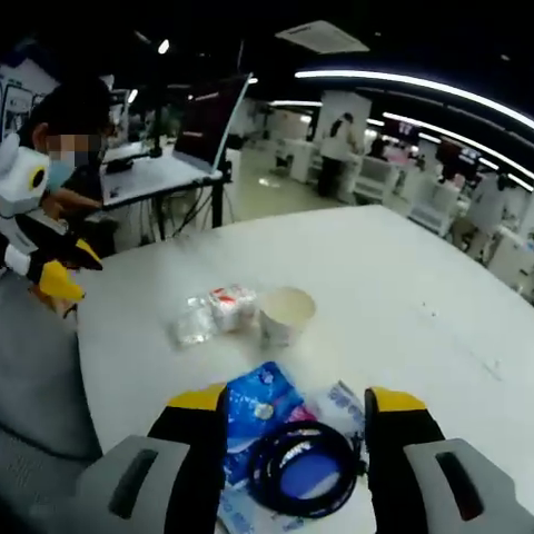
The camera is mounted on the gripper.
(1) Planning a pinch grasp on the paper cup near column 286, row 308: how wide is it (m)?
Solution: The paper cup near column 286, row 308: about 0.06 m.
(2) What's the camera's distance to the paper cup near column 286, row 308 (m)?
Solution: I'd estimate 0.28 m.
